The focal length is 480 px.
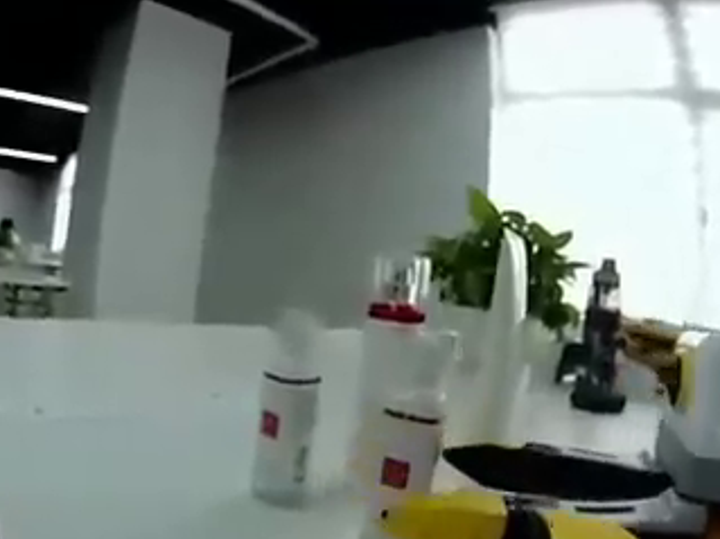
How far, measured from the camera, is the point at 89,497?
226 mm

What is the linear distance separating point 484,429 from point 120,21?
3.272 meters

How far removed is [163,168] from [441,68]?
1.769 meters

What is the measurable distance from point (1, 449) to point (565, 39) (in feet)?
9.189

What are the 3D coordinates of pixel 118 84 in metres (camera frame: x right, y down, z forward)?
(-1.382, -1.149, 2.455)

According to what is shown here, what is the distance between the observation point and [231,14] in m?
2.778

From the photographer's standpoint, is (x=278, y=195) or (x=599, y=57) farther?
(x=278, y=195)

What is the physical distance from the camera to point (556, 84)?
7.438 ft

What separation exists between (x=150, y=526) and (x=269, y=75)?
3.853 m

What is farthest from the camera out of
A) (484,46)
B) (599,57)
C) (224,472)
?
(484,46)

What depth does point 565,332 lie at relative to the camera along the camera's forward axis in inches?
37.17

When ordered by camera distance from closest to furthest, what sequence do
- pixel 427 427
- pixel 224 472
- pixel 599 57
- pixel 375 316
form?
pixel 427 427
pixel 224 472
pixel 375 316
pixel 599 57

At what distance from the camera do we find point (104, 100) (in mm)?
2549

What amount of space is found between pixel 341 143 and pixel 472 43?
109.1 cm

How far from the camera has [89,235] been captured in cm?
244.4

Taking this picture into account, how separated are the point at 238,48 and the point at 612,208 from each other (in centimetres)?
277.4

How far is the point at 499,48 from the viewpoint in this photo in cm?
247.0

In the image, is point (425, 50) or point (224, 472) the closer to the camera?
point (224, 472)

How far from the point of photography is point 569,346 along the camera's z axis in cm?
89.5

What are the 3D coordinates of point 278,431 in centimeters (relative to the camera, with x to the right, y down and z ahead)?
(-4.7, 10.0, 27.9)

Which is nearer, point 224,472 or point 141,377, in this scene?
point 224,472

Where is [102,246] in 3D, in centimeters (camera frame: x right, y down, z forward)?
(-140.5, -14.2, 236.7)

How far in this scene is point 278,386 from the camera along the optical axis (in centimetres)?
28.1
